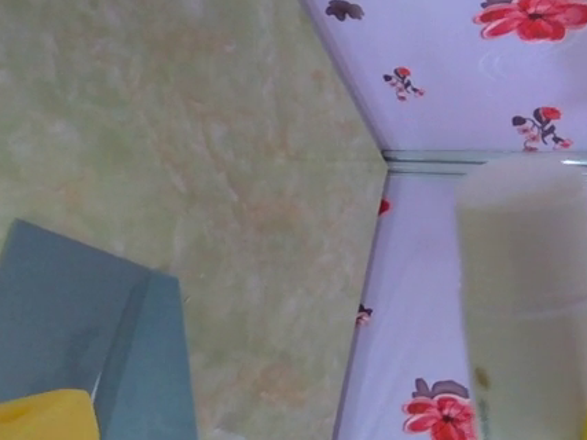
Q: How much distance lies between the spot at pixel (140, 376) and the spot at pixel (325, 206), point to point (centimetres)? Digits only.
A: 31.2
Q: Give me the range from the camera to the spot at pixel (88, 272). In centimetres, please. Digits only.
A: 33.0
Q: How much extra depth does the spot at pixel (325, 206) have over the spot at pixel (186, 234) (centimetres)? Digits only.
A: 21.8
Q: quick q: the spot at pixel (140, 376) under 50 cm from the cam?
A: yes
Q: The spot at pixel (112, 238) is how far from the camera (centimetres)? Digits only.
A: 34.5
